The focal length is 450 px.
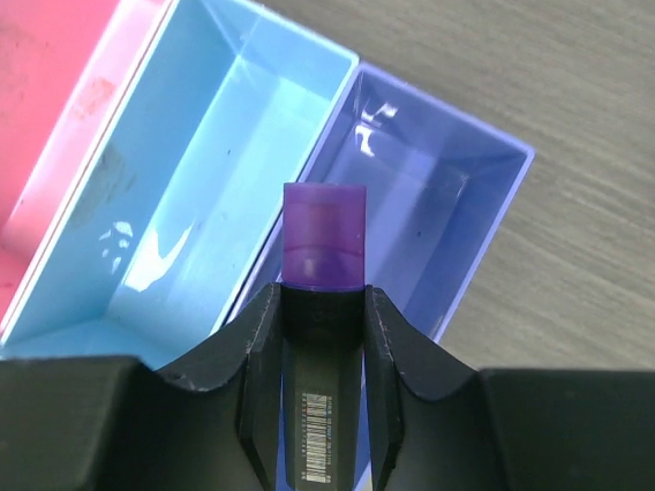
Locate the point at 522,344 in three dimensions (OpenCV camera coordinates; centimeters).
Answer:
(10.2, 5.2, 23.4)

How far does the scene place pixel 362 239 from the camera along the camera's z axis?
14.0 centimetres

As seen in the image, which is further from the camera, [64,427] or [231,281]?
[231,281]

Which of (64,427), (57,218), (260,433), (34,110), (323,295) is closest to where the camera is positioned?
(64,427)

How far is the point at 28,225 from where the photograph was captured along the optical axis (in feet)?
0.803

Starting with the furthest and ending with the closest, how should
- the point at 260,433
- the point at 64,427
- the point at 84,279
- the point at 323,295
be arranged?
the point at 84,279 → the point at 323,295 → the point at 260,433 → the point at 64,427

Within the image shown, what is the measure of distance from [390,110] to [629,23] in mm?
146

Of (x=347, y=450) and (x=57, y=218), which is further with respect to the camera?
(x=57, y=218)

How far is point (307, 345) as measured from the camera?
0.138m

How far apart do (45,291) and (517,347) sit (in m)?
0.222

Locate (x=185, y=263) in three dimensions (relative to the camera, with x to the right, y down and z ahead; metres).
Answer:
(-0.075, 0.009, 0.241)

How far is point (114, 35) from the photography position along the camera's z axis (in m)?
0.242

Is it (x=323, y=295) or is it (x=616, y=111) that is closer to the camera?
(x=323, y=295)

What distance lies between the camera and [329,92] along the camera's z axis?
0.728ft

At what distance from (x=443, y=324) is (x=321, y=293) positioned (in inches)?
2.28

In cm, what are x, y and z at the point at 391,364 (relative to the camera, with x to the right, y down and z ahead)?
(1.2, 2.2, 8.2)

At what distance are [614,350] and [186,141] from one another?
0.814 feet

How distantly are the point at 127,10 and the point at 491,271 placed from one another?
0.239 meters

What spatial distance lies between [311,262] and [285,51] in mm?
110

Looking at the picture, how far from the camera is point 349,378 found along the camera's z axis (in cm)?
14.2

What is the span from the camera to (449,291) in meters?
0.176

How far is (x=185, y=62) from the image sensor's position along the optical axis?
0.640ft

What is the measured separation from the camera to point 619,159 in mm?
230
